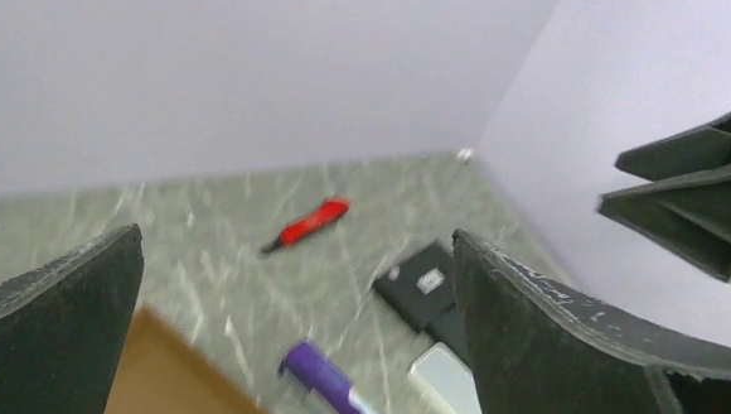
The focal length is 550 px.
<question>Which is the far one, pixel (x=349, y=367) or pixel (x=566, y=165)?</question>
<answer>Pixel (x=566, y=165)</answer>
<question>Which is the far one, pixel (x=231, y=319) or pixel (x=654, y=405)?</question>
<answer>Pixel (x=231, y=319)</answer>
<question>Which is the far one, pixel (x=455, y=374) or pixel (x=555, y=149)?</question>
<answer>Pixel (x=555, y=149)</answer>
